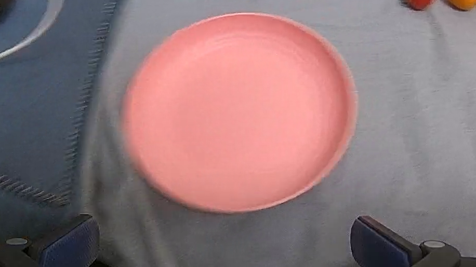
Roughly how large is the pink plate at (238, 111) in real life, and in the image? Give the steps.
Real size ≈ 20.4 cm
Edges: (122, 113), (356, 113)
Apparent size = 356 - 122 = 234 px
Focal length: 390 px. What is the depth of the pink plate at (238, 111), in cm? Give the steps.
Depth = focal length * real size / apparent size = 390 * 20.4 / 234 = 34.0 cm
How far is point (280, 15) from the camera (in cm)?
40.7
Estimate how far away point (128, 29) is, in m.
0.391
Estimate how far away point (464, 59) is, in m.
0.349
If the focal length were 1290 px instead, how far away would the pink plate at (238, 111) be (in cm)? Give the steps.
Depth = focal length * real size / apparent size = 1290 * 20.4 / 234 = 112.5 cm
